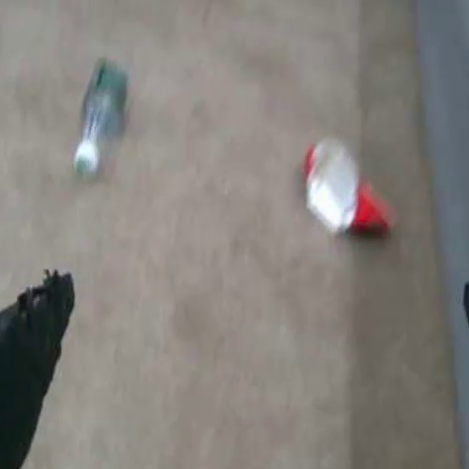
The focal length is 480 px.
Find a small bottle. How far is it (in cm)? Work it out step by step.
Pixel: (103, 103)
Edges: (82, 116), (123, 122)
Apparent size = √((123 - 82)² + (122 - 116)²) = 41 px
Real size ≈ 6.7 cm
Distance = focal length × real size / apparent size = 480 × 6.7 / 41 = 78.4 cm
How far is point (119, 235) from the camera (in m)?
0.662
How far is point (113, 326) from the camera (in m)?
0.584
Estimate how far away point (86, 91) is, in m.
0.769
